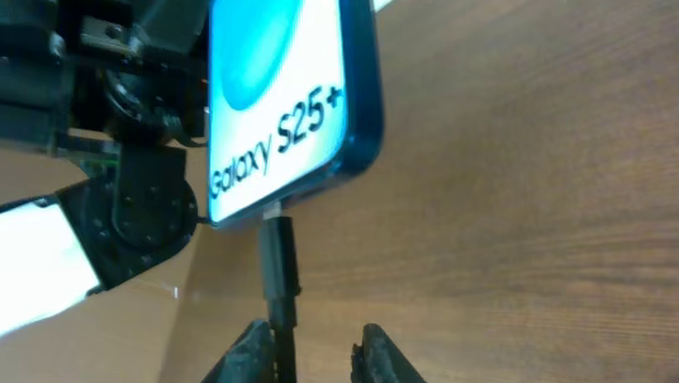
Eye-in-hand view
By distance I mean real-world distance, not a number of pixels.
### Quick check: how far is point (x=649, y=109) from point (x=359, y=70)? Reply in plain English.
Best guess: 0.284 m.

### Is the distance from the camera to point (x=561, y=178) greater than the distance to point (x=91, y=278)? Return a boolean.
true

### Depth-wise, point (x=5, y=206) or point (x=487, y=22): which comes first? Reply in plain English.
Point (x=5, y=206) is nearer.

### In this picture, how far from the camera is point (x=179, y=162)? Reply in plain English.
Point (x=179, y=162) sits about 0.232 m away.

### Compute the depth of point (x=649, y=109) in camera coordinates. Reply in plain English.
Its depth is about 0.276 m.

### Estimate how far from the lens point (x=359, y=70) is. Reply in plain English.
Depth: 0.075 m.

